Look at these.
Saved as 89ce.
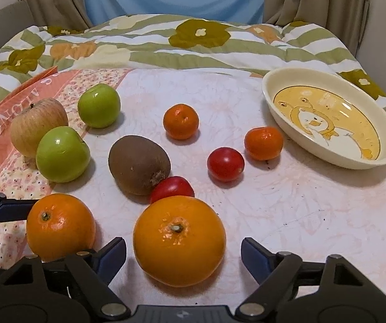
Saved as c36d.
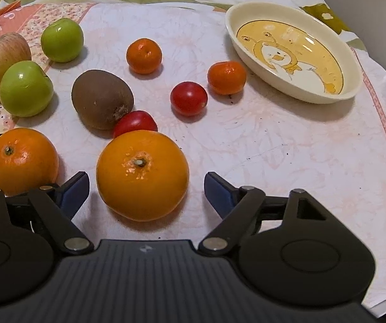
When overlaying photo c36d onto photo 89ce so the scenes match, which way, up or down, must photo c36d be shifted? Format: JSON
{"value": "down"}
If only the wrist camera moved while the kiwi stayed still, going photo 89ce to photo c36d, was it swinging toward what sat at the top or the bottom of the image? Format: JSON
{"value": "the bottom"}
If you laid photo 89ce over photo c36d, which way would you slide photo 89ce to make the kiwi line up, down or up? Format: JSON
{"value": "up"}
